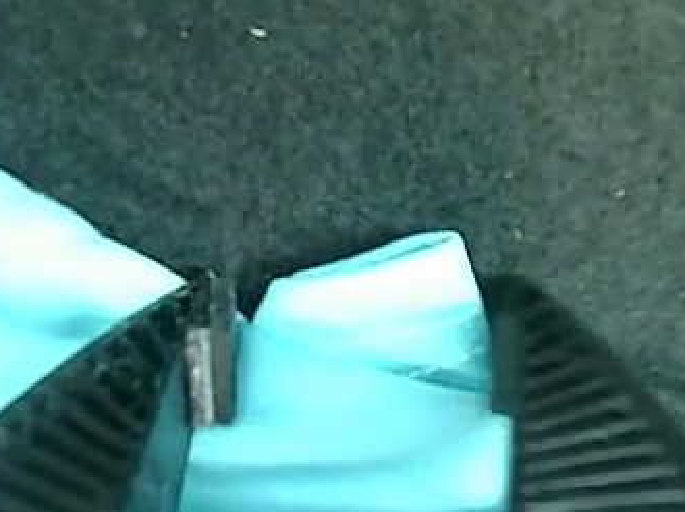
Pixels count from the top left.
[request] Find the real distance, not the image one, between the point at [395, 206] and the point at [457, 75]. Roughly is fine.
[reply] 2 centimetres.
[request] Camera distance of the point at [177, 115]? Roughly is fine.
[reply] 12 centimetres.
[request] How far from the camera would you say the point at [555, 110] is? Roughly is fine.
[reply] 12 centimetres.
